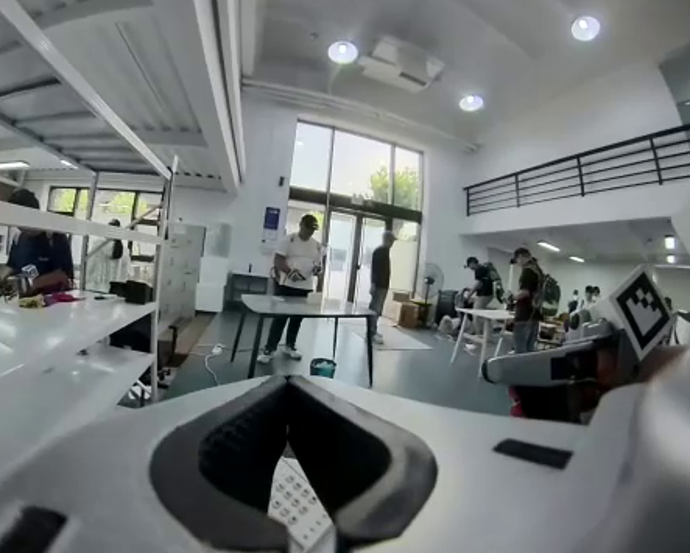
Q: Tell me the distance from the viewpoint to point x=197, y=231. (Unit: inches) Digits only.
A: 142
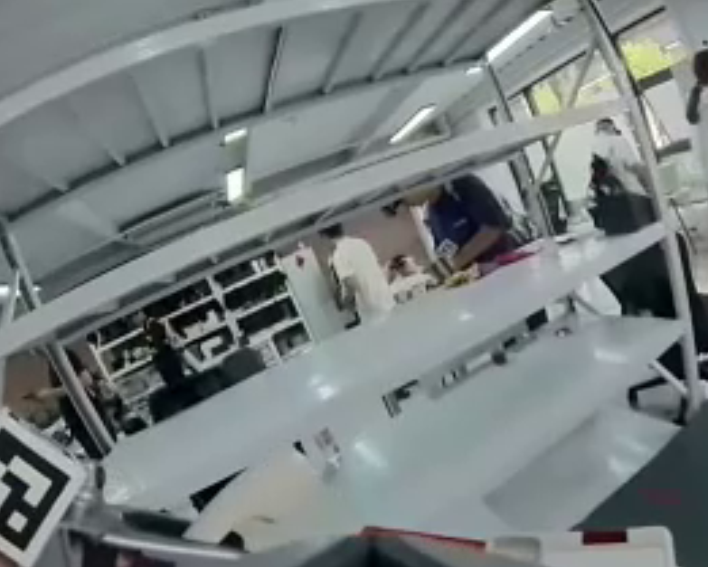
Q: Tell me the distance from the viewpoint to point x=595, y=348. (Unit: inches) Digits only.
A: 52
